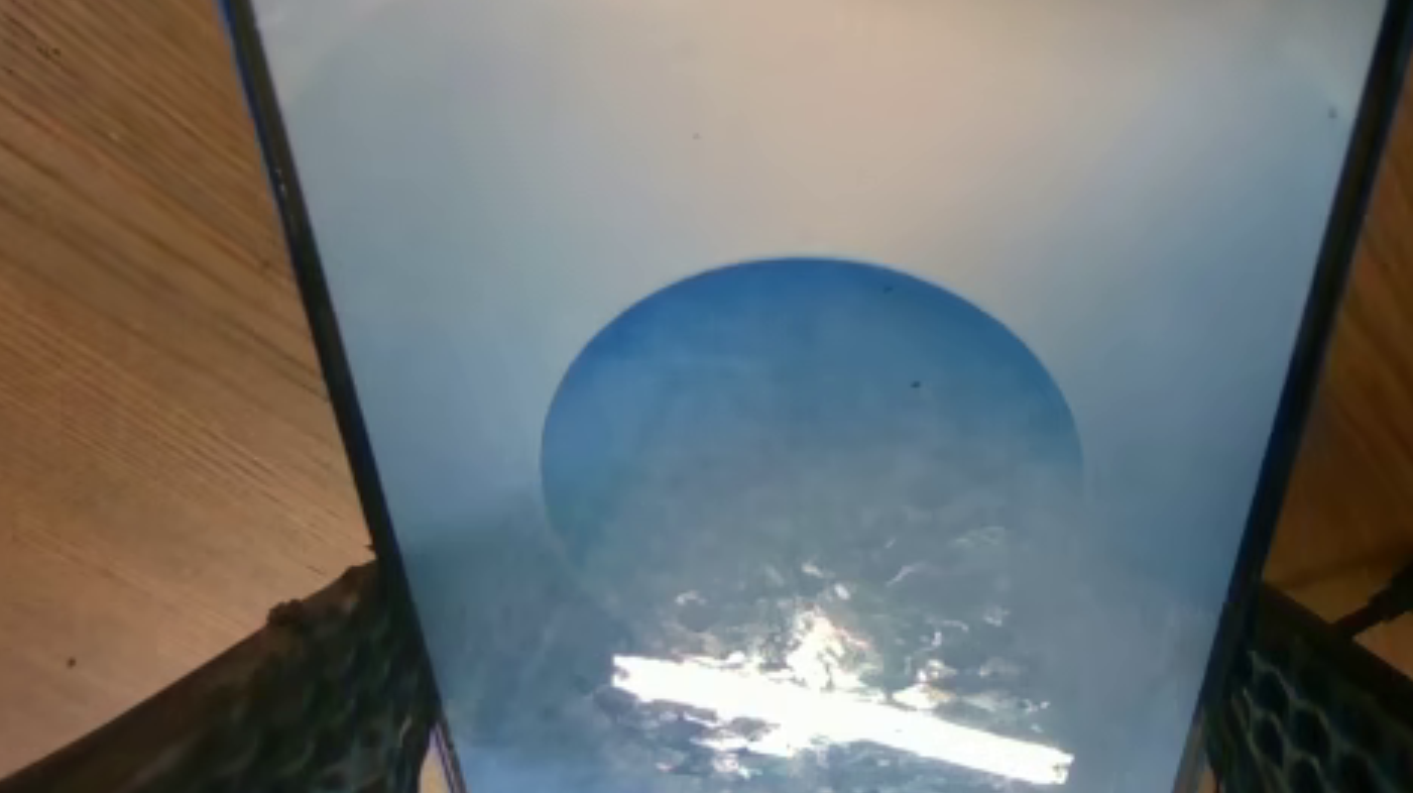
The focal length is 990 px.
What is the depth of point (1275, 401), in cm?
7.4
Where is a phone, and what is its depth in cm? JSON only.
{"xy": [824, 143], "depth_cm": 6.5}
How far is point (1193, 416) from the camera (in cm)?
7.5
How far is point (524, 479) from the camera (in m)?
0.080
